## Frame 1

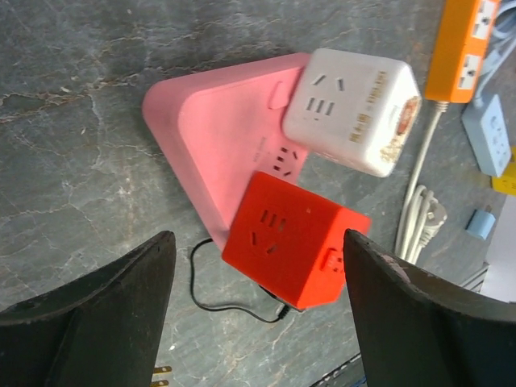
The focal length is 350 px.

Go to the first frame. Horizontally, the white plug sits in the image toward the right.
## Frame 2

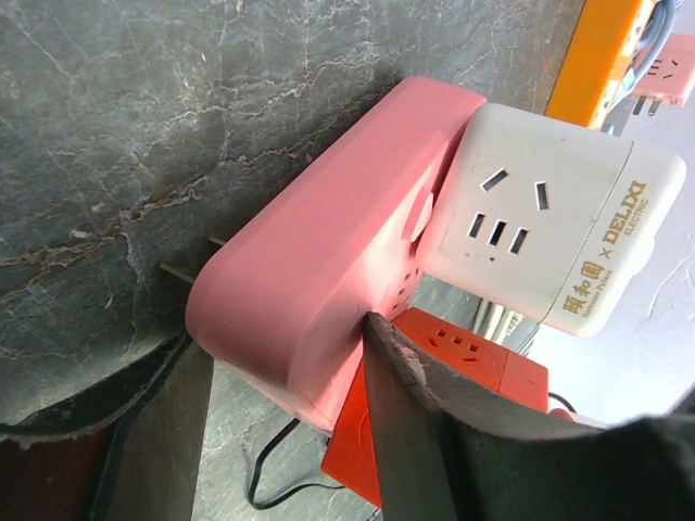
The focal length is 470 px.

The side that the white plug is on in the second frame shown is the right.
